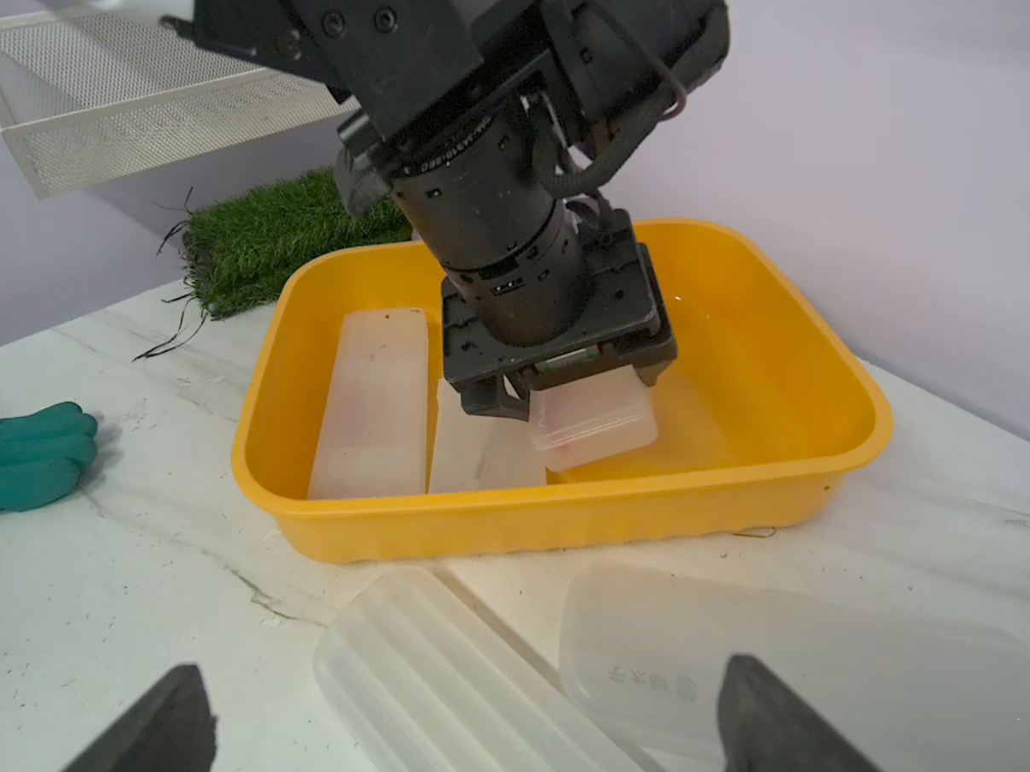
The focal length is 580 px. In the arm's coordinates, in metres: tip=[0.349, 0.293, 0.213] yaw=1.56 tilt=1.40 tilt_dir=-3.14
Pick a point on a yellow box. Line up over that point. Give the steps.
Yellow box: at (532, 529)
Spot straight below the gripper: below the image
Gap right in the image ≈ 0.033 m
Gap up in the image ≈ 0.156 m
Image right, in the arm's axes = (cos(yaw), sin(yaw)) = (cos(1.56), sin(1.56)) = (0.011, 1.000)
Image up, in the arm's axes = (-sin(yaw), cos(yaw)) = (-1.000, 0.011)
Move = gap right × image right + gap up × image up = 0.033 × (0.011, 1.000) + 0.156 × (-1.000, 0.011) = (-0.156, 0.035) m
Target = tip + move = (0.349, 0.293) + (-0.156, 0.035) = (0.193, 0.328) m
Distance to move = √((-0.156)² + 0.035²) = 0.160 m
Already lined up (within 0.02 m)? 0.160 ≥ 0.02, so no
